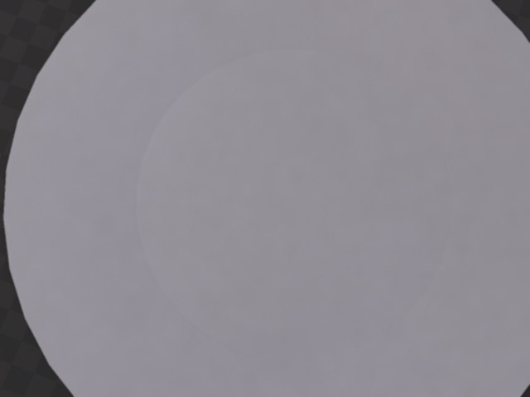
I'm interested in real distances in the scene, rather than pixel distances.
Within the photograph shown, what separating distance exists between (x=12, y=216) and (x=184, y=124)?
0.241 feet

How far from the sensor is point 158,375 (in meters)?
0.260

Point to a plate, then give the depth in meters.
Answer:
(278, 200), 0.279 meters

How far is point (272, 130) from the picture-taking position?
0.931 feet

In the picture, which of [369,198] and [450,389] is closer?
[450,389]

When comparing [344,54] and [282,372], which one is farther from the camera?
[344,54]

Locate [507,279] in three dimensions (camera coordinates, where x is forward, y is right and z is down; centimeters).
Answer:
(26.6, 9.0, 3.0)

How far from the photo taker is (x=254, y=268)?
27.4cm

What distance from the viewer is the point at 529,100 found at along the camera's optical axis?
0.898 feet

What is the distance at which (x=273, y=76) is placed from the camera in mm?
288

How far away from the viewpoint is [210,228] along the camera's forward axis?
0.909 feet

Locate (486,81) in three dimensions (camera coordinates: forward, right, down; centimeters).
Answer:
(27.8, 8.6, -4.6)

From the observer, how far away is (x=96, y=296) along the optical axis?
264 mm

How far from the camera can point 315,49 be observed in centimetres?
29.0

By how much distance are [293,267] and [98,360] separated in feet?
0.261

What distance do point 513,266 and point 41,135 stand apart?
18.4cm

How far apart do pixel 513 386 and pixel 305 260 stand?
0.087 metres
